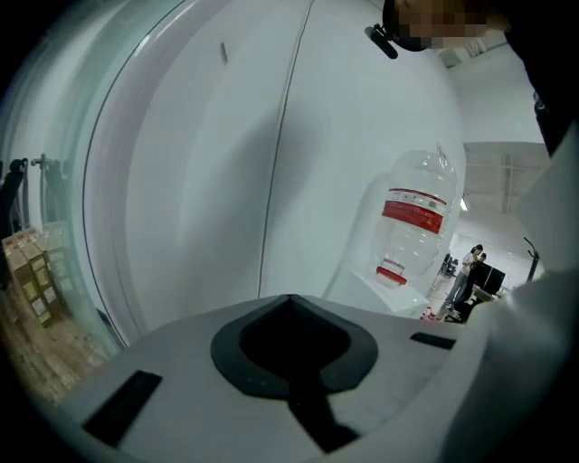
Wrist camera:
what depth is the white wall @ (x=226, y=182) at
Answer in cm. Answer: 37.2 centimetres
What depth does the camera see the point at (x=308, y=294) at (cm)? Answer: 53.7 centimetres
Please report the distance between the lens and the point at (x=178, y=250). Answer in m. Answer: 0.383 metres
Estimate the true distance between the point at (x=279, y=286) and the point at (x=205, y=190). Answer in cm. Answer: 41.6 centimetres
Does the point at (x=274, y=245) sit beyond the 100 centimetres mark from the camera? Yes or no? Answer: No
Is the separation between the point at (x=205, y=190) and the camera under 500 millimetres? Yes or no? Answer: Yes
